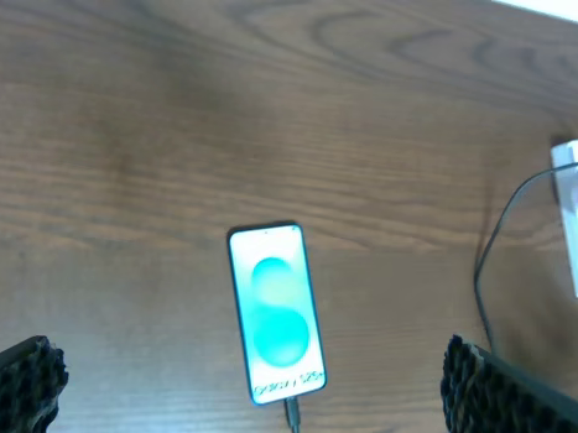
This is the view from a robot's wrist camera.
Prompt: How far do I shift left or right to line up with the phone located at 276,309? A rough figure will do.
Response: It's 2 centimetres to the right.

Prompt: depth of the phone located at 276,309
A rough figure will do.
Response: 37 centimetres from the camera.

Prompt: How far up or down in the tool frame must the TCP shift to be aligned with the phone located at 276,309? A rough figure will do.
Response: You'd move 16 centimetres down.

